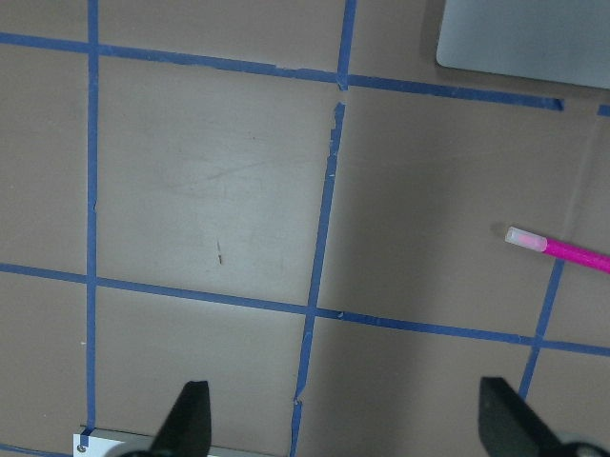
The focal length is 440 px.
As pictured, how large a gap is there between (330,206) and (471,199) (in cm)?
13.8

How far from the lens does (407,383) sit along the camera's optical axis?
19.20 inches

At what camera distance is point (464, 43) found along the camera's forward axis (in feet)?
1.285

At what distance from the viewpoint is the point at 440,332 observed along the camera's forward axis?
470 mm

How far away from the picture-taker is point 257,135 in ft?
1.413

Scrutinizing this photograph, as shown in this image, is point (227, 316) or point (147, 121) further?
point (227, 316)

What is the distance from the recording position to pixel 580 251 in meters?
0.429

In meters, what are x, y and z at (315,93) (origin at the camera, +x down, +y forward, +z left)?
(-0.127, 0.417, -0.006)

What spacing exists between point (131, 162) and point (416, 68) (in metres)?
0.293

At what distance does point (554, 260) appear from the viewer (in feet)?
1.449

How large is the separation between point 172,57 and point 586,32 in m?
0.373

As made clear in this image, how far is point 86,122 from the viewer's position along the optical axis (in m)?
0.438

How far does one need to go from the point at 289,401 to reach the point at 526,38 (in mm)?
439

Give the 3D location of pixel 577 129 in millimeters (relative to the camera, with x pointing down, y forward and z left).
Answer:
(-92, 409, -249)

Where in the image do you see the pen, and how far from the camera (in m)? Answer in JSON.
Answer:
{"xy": [558, 248], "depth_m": 0.427}

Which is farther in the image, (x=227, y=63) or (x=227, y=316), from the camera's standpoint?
(x=227, y=316)

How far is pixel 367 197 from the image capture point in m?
0.438
